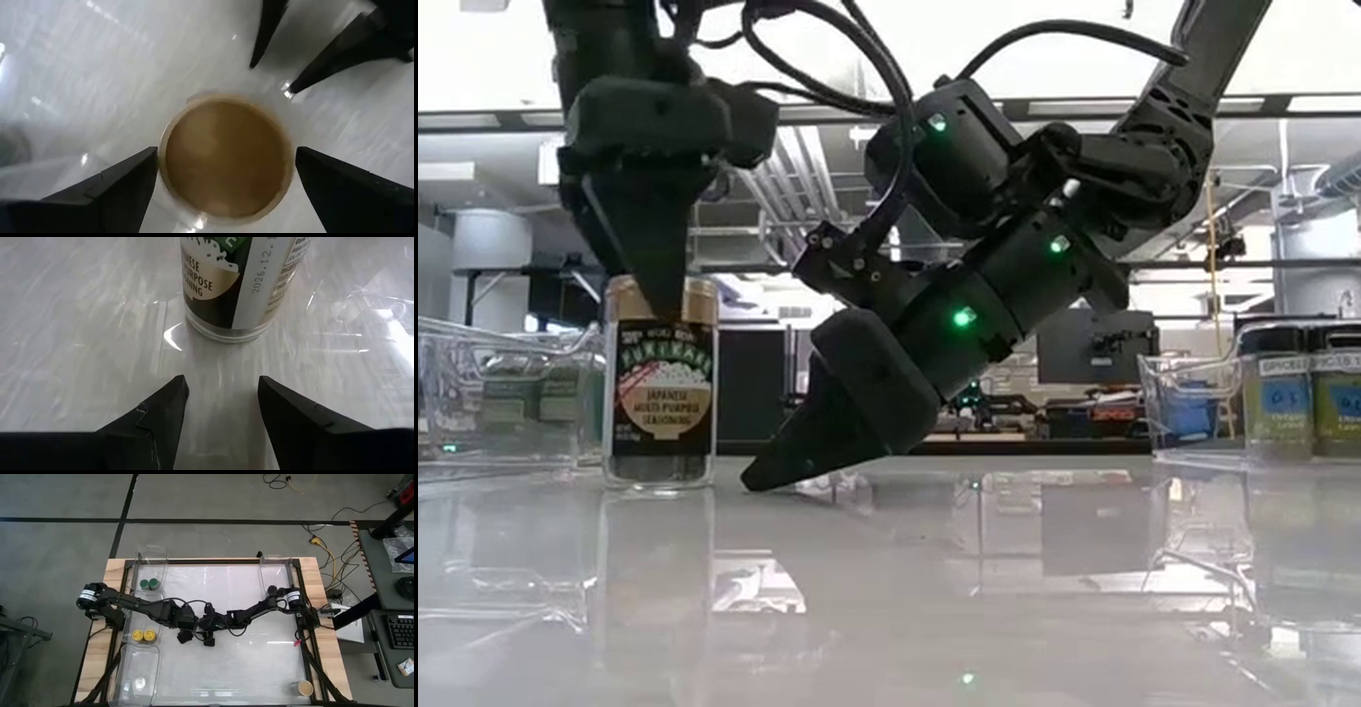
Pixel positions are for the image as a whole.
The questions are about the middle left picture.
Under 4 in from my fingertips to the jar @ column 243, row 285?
yes
